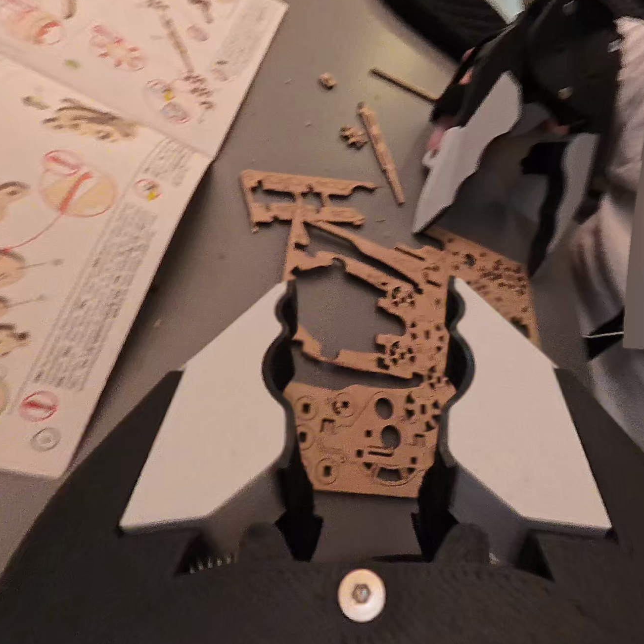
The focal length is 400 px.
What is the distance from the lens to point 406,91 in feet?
0.994

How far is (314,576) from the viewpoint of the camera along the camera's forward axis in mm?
53

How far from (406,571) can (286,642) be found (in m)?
0.016

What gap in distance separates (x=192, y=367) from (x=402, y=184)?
0.686 feet

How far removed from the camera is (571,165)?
0.790ft

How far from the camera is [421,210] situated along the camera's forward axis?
0.239 metres

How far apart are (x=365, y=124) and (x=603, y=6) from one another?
0.152m

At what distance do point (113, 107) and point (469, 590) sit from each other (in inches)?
8.68

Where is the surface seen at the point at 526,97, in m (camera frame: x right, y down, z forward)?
(0.126, -0.139, 0.230)

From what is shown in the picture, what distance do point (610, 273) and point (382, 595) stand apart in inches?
13.27

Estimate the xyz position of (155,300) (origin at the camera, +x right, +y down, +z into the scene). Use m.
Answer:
(-0.065, -0.009, 0.169)

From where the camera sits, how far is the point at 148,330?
16.3 centimetres

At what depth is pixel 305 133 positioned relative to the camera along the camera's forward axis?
239 mm

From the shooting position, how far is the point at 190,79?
215 millimetres

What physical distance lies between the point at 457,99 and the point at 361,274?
0.138m

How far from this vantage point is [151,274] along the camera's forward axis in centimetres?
15.6

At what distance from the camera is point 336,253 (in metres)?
0.210

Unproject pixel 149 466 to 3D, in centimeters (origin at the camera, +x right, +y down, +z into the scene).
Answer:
(-3.0, 2.5, 7.6)
